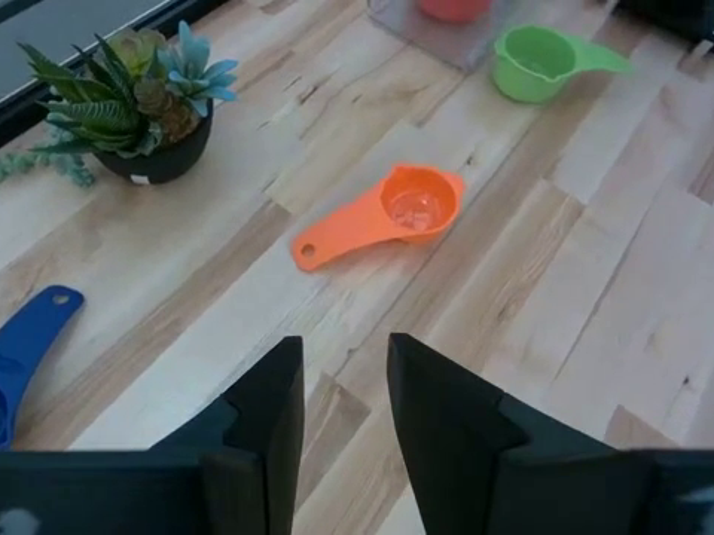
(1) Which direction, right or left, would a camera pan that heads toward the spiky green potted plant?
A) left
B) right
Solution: A)
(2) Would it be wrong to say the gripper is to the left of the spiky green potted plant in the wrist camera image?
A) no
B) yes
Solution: B)
